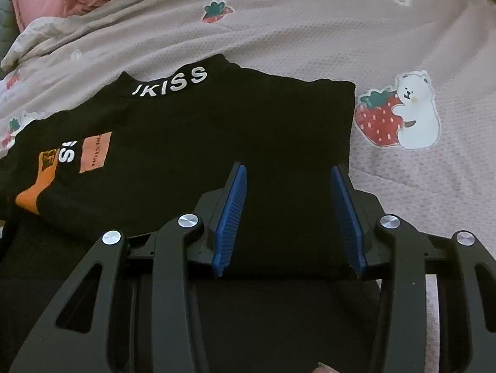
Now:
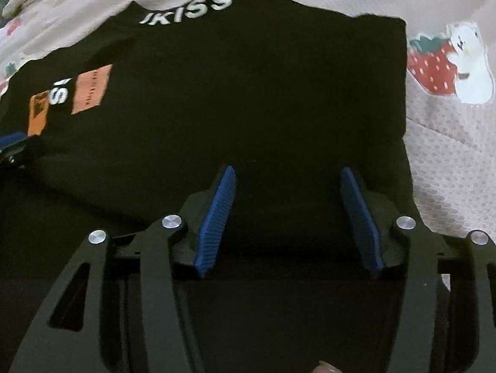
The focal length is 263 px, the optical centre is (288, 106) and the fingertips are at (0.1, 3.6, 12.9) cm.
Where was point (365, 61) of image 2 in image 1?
[317, 125]
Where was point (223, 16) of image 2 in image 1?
[200, 88]
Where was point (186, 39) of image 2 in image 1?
[172, 110]
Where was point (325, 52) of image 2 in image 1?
[285, 119]
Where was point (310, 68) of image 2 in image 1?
[273, 133]
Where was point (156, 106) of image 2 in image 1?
[152, 169]
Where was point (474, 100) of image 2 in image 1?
[418, 145]
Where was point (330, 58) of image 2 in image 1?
[289, 124]
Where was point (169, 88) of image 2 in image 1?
[161, 154]
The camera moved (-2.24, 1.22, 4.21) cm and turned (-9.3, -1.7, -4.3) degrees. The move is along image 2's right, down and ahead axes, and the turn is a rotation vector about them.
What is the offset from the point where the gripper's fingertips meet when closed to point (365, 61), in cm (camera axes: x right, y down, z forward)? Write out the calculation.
In image 1: (317, 125)
Lens distortion: too large to triangulate
Depth: about 16.7 cm
Right of the camera: about 5.1 cm
Down from the camera: about -3.0 cm
From the fingertips = (right, down, depth) - fingertips = (5.1, -3.0, 16.7) - (0.1, 3.6, 12.9) = (5.0, -6.6, 3.8) cm
Between the fingers? no
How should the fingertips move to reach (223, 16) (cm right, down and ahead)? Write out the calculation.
In image 1: (200, 88)
Lens distortion: too large to triangulate
Depth: about 21.2 cm
Right of the camera: about -5.6 cm
Down from the camera: about -7.8 cm
From the fingertips = (right, down, depth) - fingertips = (-5.6, -7.8, 21.2) - (0.1, 3.6, 12.9) = (-5.7, -11.4, 8.3) cm
Between the fingers? no
